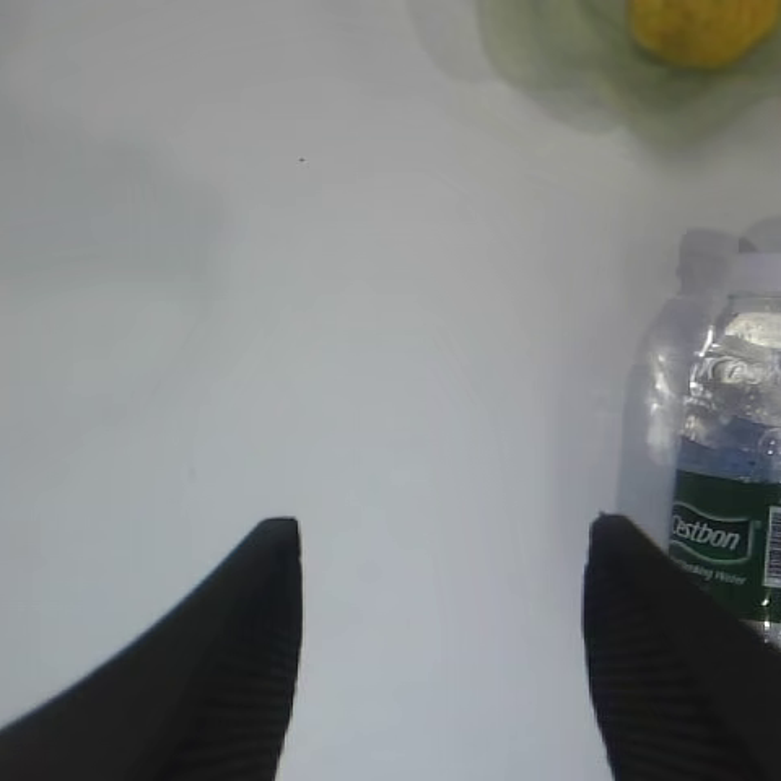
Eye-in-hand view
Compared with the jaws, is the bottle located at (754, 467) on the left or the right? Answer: Right.
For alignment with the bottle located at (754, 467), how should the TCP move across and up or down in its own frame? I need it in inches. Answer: Right by 4.9 inches, down by 3.1 inches.
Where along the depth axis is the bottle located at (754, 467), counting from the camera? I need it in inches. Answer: 12.5 inches.
